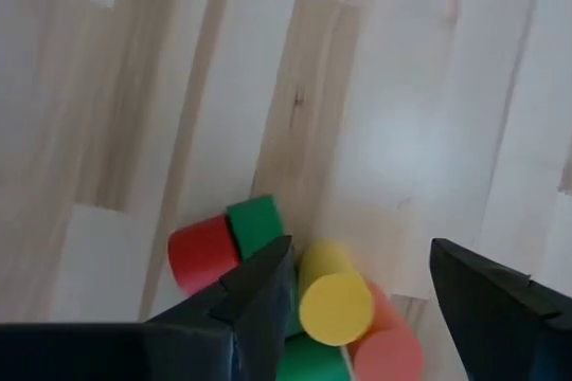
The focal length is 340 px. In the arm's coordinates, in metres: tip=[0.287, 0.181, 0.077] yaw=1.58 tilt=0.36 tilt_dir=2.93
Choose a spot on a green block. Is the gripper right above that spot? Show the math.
Green block: at (311, 361)
Where the gripper would land: (339, 223)
Offset right in the image ≈ -0.017 m
Offset up in the image ≈ -0.066 m
Image right, in the arm's axes = (cos(yaw), sin(yaw)) = (cos(1.58), sin(1.58)) = (-0.009, 1.000)
Image up, in the arm's axes = (-sin(yaw), cos(yaw)) = (-1.000, -0.009)
Move = offset right * image right + offset up * image up = -0.017 * (-0.009, 1.000) + (-0.066) * (-1.000, -0.009) = (0.066, -0.016) m
New position = tip + move = (0.287, 0.181) + (0.066, -0.016) = (0.353, 0.165) m
Distance to move = sqrt(0.066^2 + (-0.016)^2) = 0.068 m
Lined up (within 0.02 m)? 0.068 >= 0.02, so no
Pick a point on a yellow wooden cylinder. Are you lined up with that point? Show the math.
Yellow wooden cylinder: at (338, 302)
Where the gripper would land: (339, 223)
Offset right in the image ≈ -0.006 m
Offset up in the image ≈ -0.026 m
Image right, in the arm's axes = (cos(yaw), sin(yaw)) = (cos(1.58), sin(1.58)) = (-0.009, 1.000)
Image up, in the arm's axes = (-sin(yaw), cos(yaw)) = (-1.000, -0.009)
Move = offset right * image right + offset up * image up = -0.006 * (-0.009, 1.000) + (-0.026) * (-1.000, -0.009) = (0.026, -0.006) m
New position = tip + move = (0.287, 0.181) + (0.026, -0.006) = (0.313, 0.175) m
Distance to move = sqrt(0.026^2 + (-0.006)^2) = 0.027 m
Lined up (within 0.02 m)? 0.027 >= 0.02, so no
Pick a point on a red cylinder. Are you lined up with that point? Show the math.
Red cylinder: at (201, 247)
Where the gripper would land: (339, 223)
Offset right in the image ≈ -0.070 m
Offset up in the image ≈ -0.008 m
Image right, in the arm's axes = (cos(yaw), sin(yaw)) = (cos(1.58), sin(1.58)) = (-0.009, 1.000)
Image up, in the arm's axes = (-sin(yaw), cos(yaw)) = (-1.000, -0.009)
Move = offset right * image right + offset up * image up = -0.070 * (-0.009, 1.000) + (-0.008) * (-1.000, -0.009) = (0.009, -0.070) m
New position = tip + move = (0.287, 0.181) + (0.009, -0.070) = (0.296, 0.111) m
Distance to move = sqrt(0.009^2 + (-0.070)^2) = 0.071 m
Lined up (within 0.02 m)? 0.071 >= 0.02, so no
